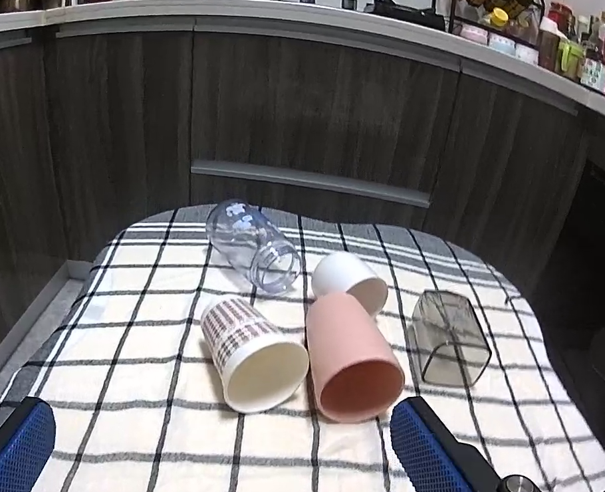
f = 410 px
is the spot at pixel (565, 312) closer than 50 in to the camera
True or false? true
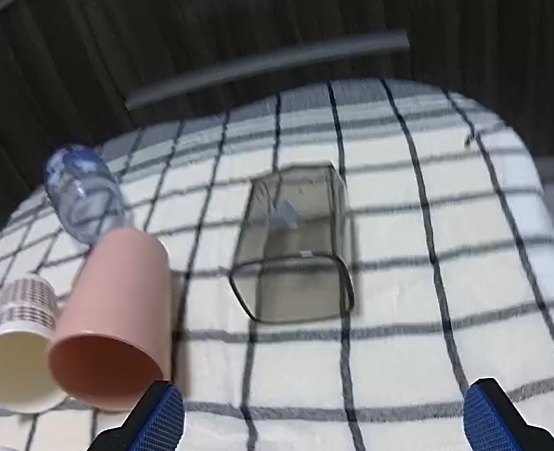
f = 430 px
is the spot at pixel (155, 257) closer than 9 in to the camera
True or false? false
